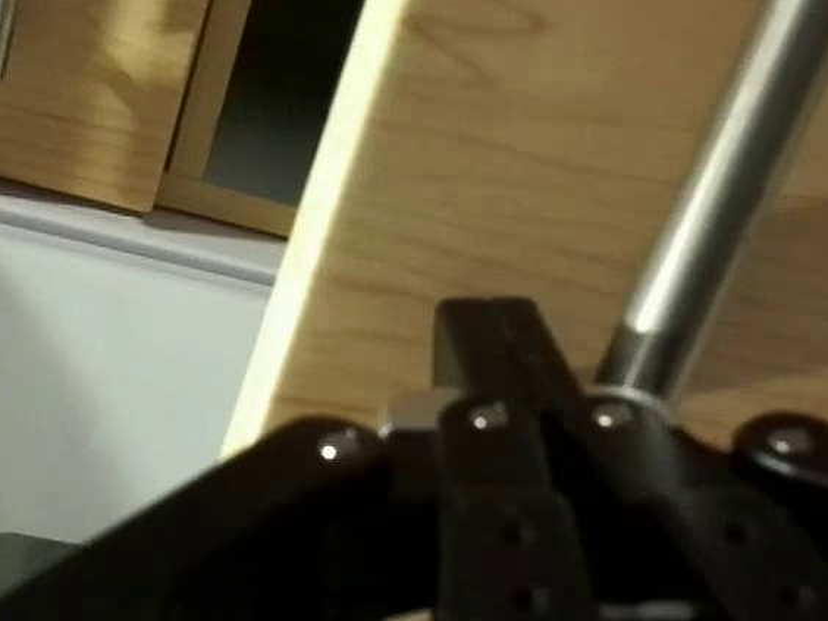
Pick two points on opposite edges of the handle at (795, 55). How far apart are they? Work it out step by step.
True span ≈ 1.0 cm
Endpoints: (752, 36), (824, 69)
Apparent span = √((824 − 752)² + (69 − 36)²) = 79 px
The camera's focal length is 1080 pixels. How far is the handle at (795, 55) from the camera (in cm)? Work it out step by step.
Depth = focal length × true span ÷ apparent span = 1080 × 1.0 ÷ 79 = 13.7 cm
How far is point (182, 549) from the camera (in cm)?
10.2
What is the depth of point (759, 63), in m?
0.143
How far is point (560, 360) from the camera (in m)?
0.146
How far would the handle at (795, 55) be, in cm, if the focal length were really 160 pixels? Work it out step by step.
Depth = focal length × true span ÷ apparent span = 160 × 1.0 ÷ 79 = 2.0 cm
